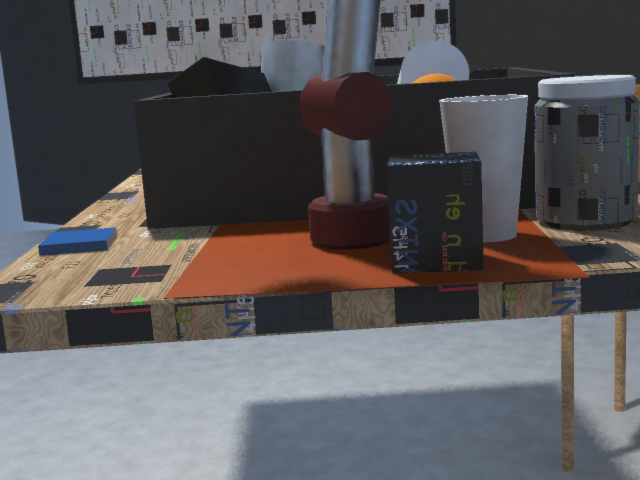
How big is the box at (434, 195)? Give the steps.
Real span ≈ 8.3 cm
Edges: (433, 153), (437, 271)
Span in pixels = √((437 − 433)² + (271 − 153)²) = 118 px
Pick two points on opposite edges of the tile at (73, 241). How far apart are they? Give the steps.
Real span ≈ 6.5 cm
Edges: (39, 244), (115, 238)
Span in pixels = √((115 − 39)² + (244 − 238)²) = 76 px
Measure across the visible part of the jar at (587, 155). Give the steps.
Real span ≈ 12.1 cm
Edges: (587, 76), (587, 230)
Span in pixels = 230 − 76 = 154 px
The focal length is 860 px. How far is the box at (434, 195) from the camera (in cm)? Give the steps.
Depth = focal length × real span ÷ span in pixels = 860 × 8.3 ÷ 118 = 60.5 cm
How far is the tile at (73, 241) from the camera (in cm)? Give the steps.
Depth = focal length × real span ÷ span in pixels = 860 × 6.5 ÷ 76 = 73.6 cm
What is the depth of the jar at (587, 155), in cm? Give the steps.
Depth = focal length × real span ÷ span in pixels = 860 × 12.1 ÷ 154 = 67.6 cm
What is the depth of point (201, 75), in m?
0.877
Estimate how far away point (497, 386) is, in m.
2.498
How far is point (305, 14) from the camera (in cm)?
131.0
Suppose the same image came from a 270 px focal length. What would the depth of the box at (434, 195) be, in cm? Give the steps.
Depth = focal length × real span ÷ span in pixels = 270 × 8.3 ÷ 118 = 19.0 cm
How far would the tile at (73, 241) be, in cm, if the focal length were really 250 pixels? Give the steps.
Depth = focal length × real span ÷ span in pixels = 250 × 6.5 ÷ 76 = 21.4 cm
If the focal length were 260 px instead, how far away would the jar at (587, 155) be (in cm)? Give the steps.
Depth = focal length × real span ÷ span in pixels = 260 × 12.1 ÷ 154 = 20.4 cm
